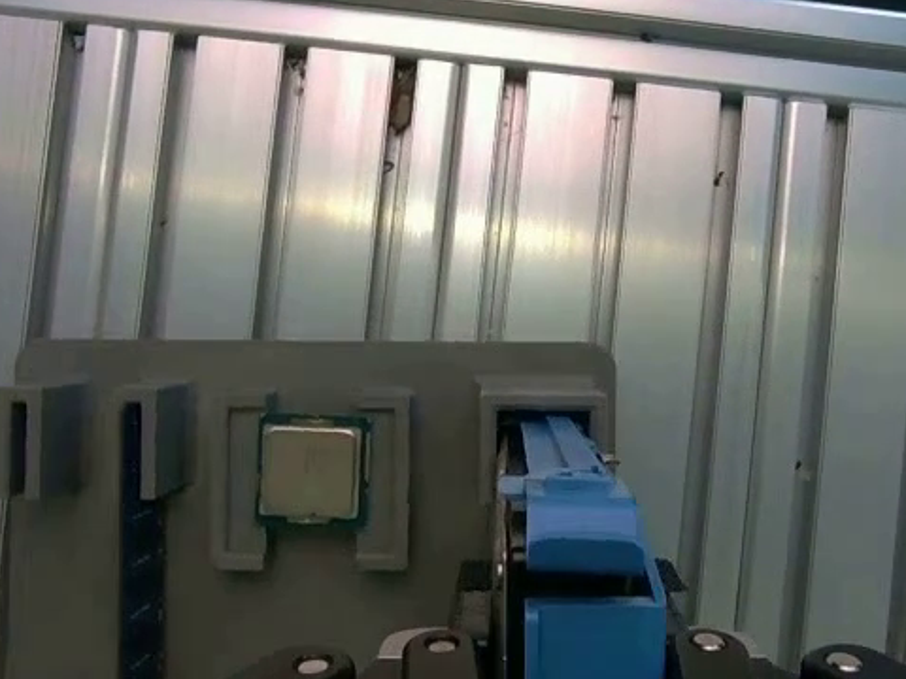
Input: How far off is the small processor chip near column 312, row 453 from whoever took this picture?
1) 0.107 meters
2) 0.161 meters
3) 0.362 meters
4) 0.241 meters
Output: 4)
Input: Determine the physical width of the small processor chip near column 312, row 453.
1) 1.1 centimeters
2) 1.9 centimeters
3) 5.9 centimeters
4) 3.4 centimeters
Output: 4)
